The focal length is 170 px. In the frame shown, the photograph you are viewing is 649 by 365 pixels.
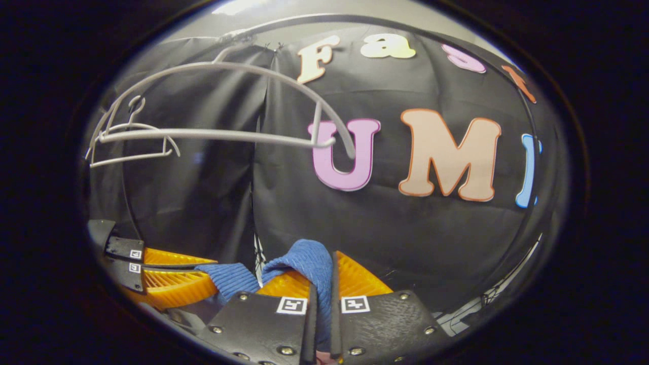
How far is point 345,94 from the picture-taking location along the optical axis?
20.02 inches

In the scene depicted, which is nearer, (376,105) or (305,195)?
(376,105)

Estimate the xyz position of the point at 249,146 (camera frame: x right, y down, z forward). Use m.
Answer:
(-0.394, -0.236, 0.748)

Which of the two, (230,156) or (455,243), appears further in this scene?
(230,156)

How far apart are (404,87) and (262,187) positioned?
2.625ft

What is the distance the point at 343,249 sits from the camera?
2.088ft

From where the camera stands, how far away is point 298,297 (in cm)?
7.4

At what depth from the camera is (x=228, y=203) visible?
707mm

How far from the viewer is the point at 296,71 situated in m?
0.602

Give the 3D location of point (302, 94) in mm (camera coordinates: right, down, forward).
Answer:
(-103, -478, 614)

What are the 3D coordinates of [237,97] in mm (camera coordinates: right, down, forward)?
(-433, -496, 582)

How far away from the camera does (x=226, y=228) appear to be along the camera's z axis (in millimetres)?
727

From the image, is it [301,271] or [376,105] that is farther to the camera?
[376,105]

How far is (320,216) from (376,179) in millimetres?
298

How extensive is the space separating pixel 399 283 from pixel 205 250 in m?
0.982

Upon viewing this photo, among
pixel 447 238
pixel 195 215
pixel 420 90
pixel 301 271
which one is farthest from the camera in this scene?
pixel 195 215

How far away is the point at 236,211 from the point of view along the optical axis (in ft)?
2.459

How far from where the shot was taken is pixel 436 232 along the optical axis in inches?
17.14

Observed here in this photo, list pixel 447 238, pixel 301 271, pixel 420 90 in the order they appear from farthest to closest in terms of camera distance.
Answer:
pixel 447 238
pixel 420 90
pixel 301 271

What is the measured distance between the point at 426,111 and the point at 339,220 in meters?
0.551

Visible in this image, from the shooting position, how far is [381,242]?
55.0 cm

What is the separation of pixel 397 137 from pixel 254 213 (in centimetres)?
79.9

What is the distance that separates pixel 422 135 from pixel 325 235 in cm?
57.2
